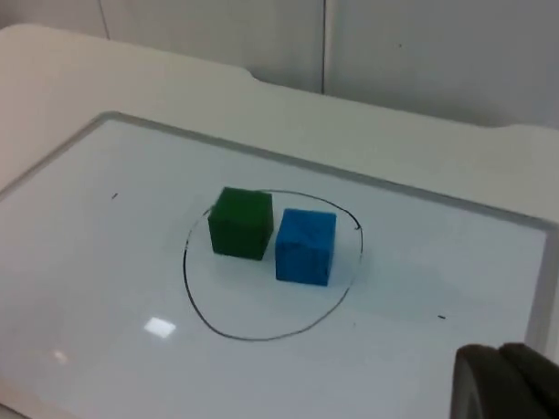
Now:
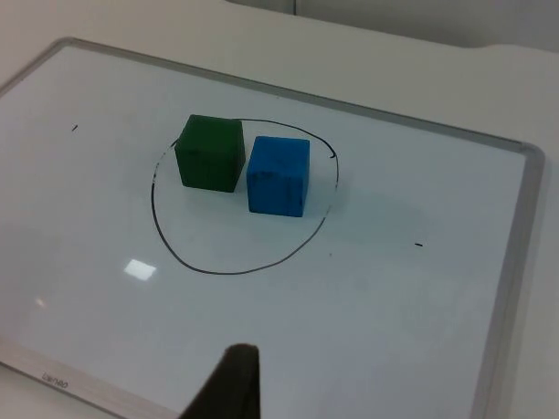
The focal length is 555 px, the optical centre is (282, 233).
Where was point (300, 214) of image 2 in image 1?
[325, 284]
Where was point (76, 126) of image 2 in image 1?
[116, 194]
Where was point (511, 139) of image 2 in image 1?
[532, 216]
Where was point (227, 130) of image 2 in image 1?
[258, 203]
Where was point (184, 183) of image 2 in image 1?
[214, 250]
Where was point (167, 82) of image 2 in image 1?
[202, 155]
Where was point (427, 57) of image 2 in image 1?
[449, 135]
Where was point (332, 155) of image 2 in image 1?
[357, 227]
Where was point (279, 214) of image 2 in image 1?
[305, 283]
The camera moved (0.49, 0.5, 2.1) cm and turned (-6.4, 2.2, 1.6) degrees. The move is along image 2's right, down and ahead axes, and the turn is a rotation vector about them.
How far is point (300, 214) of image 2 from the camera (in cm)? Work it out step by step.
In image 1: (325, 284)
Lens distortion: small
Without the rotation = (325, 284) rotated by (6.4, -2.2, -1.6) degrees = (304, 221)
Disparity in y = 221 - 214 = 7 px, too small to triangulate
Estimated depth ≈ 49.9 cm
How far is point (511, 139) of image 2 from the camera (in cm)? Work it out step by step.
In image 1: (532, 216)
Lens distortion: small
Without the rotation = (532, 216) rotated by (6.4, -2.2, -1.6) degrees = (508, 148)
Disparity in y = 148 - 139 = 9 px, too small to triangulate
Estimated depth ≈ 57.0 cm
